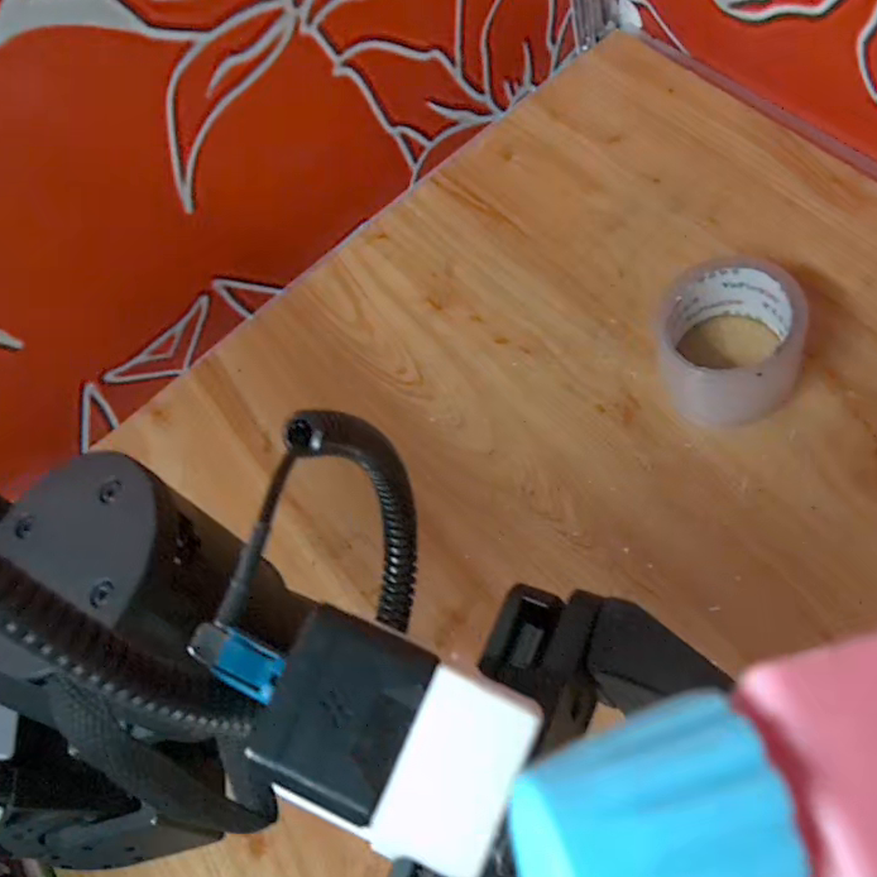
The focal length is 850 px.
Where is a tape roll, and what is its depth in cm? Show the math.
Location: (737, 288)
Edge pixels: (720, 260), (747, 421)
Size in pixels = sqrt((747 - 720)**2 + (421 - 260)**2) = 163 px
Real size ~ 10.4 cm
Depth = focal length * real size / size in pixels = 850 * 10.4 / 163 = 54.2 cm
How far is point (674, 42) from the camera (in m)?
0.727
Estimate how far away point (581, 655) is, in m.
0.230
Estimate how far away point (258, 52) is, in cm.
63.1
